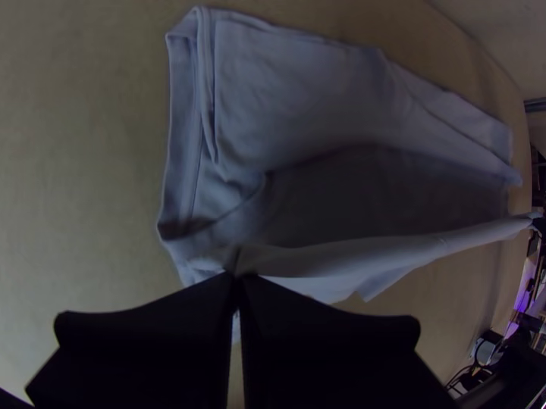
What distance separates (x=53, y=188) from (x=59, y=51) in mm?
133

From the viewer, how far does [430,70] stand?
29.6cm

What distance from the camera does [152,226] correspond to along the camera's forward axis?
0.19m

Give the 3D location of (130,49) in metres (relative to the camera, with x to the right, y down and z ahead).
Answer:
(-0.119, -0.138, 0.173)

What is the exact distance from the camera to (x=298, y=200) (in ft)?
0.72

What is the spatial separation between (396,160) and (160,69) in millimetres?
243

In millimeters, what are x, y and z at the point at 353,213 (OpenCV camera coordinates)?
(74, 8, 234)

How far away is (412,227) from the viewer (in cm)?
25.5

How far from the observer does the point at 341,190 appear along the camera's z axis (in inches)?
9.12

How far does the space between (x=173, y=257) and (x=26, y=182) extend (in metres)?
0.15

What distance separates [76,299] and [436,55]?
0.56 m

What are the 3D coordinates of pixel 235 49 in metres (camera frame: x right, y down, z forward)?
(-0.028, -0.131, 0.192)

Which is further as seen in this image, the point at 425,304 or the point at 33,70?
the point at 425,304

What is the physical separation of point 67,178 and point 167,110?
0.10 meters

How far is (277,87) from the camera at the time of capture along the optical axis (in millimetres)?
210

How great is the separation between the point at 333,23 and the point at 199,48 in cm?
16.0

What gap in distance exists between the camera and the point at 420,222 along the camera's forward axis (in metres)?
0.26

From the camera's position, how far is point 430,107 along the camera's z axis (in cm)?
27.1

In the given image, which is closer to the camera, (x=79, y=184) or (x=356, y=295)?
(x=79, y=184)

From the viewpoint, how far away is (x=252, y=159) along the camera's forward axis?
0.21 metres

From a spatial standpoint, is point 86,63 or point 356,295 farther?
point 356,295
